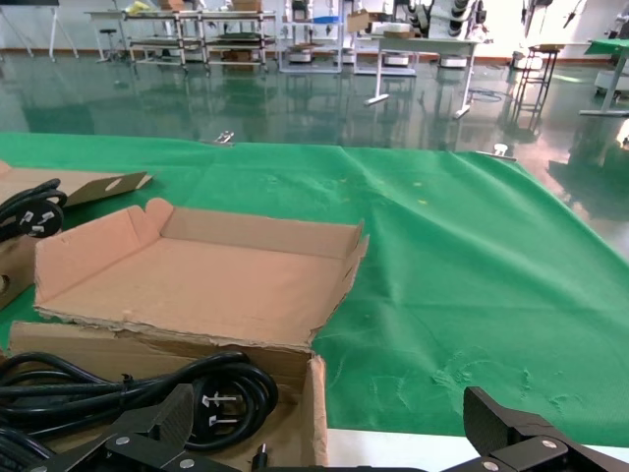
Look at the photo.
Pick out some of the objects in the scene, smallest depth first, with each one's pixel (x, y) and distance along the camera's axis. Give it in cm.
- black power cable: [44, 395]; 25.2 cm
- open cardboard box: [161, 288]; 34.4 cm
- black power cable: [36, 212]; 34.6 cm
- open cardboard box: [17, 255]; 35.7 cm
- green tablecloth: [472, 272]; 39.7 cm
- white folding table: [454, 47]; 262.8 cm
- open cardboard box: [360, 20]; 294.0 cm
- metal shelf cart: [258, 41]; 433.6 cm

